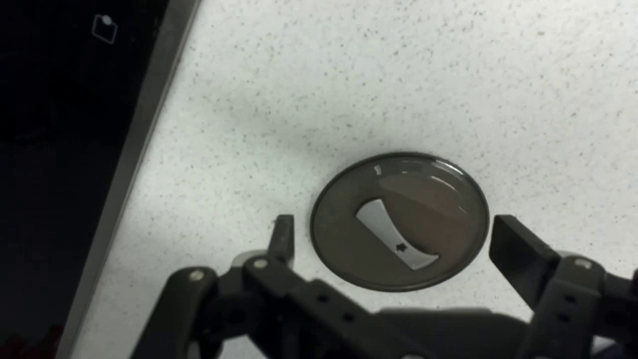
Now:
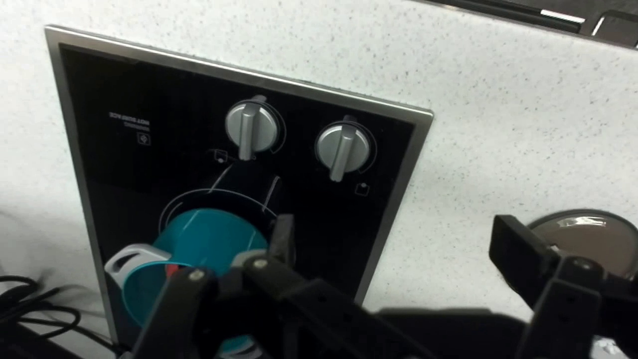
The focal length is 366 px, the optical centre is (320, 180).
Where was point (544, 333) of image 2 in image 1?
on the gripper
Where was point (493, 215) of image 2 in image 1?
[307, 135]
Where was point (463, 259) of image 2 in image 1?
[260, 201]
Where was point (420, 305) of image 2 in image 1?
[197, 267]
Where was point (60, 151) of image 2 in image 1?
out of view
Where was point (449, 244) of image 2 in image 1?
[242, 172]
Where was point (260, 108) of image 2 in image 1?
out of view
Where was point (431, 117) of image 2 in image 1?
out of view
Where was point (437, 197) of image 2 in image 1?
[228, 82]
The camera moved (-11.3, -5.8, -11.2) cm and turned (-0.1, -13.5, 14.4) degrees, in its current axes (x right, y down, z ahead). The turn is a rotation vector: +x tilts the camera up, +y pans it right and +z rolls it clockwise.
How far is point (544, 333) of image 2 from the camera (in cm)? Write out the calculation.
Match in image 1: it moves with the camera, so can't triangulate
Depth by eye ~ 7.7 cm
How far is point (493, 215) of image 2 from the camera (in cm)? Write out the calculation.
Match in image 1: (307, 135)
Lens distortion: small
With the camera's turn undone = (307, 135) rotated by (0.1, 13.5, -14.4) degrees = (382, 127)
Shift in x = 382 - 493 = -111 px
Pixels from centre = 382 - 320 = 62 px
Depth = (focal length * move right - pixels from centre * move ahead) / shift = (366 * (-11.3) - 62 * (-11.2)) / (-111) = (-4135.8 - (-694.4)) / (-111) = -3441.4 / (-111) = 31.0 cm
